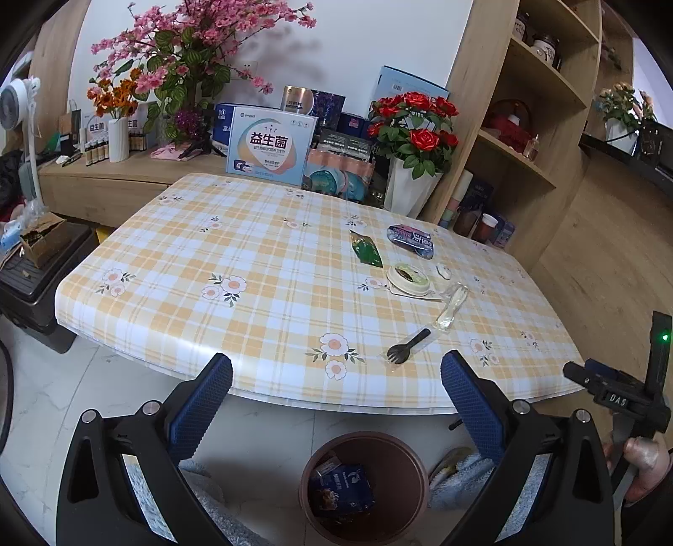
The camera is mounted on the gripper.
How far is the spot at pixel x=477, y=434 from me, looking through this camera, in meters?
approx. 0.068 m
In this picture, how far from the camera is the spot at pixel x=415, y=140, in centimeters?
approx. 59.0 cm
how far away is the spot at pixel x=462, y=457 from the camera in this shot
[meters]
approx. 0.631 m
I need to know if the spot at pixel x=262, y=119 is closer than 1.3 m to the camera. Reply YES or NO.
YES
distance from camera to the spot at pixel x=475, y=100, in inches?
approx. 22.2 in
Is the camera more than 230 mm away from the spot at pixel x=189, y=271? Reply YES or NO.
YES
